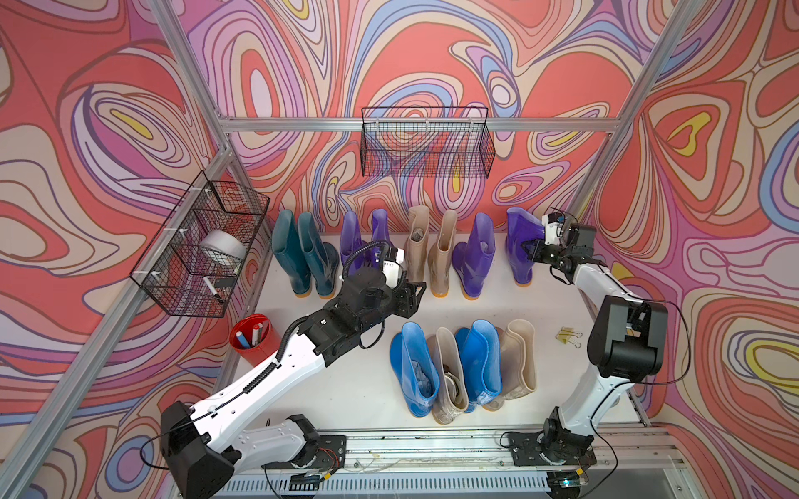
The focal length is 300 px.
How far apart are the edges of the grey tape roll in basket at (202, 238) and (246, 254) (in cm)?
11.7
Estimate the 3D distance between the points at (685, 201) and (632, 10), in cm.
47.6
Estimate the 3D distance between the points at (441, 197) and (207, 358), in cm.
91.7
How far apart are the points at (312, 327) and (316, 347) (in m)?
0.038
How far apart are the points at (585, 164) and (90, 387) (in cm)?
137.5
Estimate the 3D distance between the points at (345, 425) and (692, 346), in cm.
84.6
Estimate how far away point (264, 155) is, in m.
0.995
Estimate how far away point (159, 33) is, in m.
0.713
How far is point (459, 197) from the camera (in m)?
1.147
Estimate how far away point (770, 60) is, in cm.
54.9
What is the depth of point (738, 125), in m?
0.606
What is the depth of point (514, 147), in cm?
100.0
